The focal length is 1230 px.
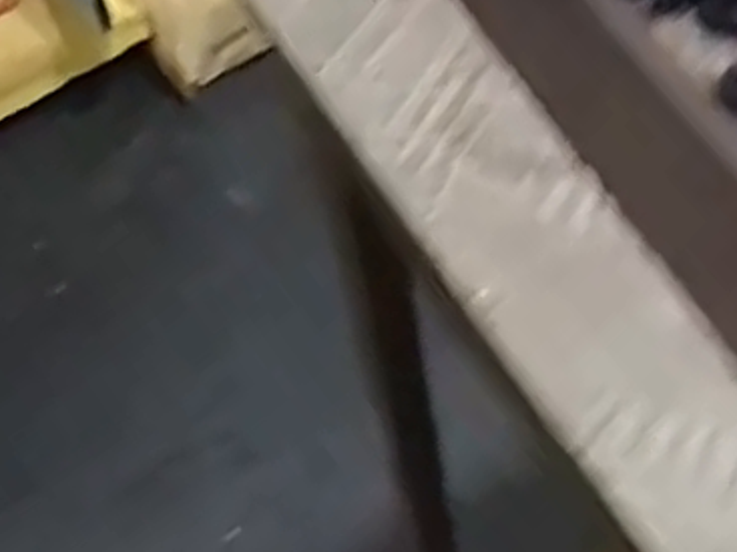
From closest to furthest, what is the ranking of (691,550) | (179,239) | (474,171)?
(691,550) < (474,171) < (179,239)

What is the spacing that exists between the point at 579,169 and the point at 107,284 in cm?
127.6

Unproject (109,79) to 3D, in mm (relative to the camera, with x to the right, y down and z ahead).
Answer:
(-359, -273, 1704)

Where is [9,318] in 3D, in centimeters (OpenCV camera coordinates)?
(-46.1, 5.4, 158.6)

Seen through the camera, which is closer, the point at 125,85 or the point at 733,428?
the point at 733,428

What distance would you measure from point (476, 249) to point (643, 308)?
5.2 cm

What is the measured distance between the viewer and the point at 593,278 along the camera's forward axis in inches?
13.94

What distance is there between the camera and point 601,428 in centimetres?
32.2

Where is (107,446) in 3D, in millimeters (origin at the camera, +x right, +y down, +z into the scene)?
(-324, 212, 1533)

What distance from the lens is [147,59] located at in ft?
5.550

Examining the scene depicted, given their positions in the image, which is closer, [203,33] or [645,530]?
[645,530]

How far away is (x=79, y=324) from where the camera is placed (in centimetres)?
158.0

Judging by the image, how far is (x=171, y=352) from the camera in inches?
61.62

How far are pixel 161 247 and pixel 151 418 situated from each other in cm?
21.9

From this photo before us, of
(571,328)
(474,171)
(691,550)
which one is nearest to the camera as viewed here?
(691,550)

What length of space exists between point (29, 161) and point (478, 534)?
2.869 feet

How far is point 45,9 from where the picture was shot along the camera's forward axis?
1.612m

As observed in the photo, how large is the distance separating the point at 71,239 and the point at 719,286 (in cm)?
136.6

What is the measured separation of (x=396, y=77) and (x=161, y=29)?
132.1 cm

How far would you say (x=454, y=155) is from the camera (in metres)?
0.392

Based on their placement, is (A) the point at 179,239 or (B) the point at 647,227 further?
(A) the point at 179,239

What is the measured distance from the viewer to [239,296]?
5.105 feet

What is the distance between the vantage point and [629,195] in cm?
37.5
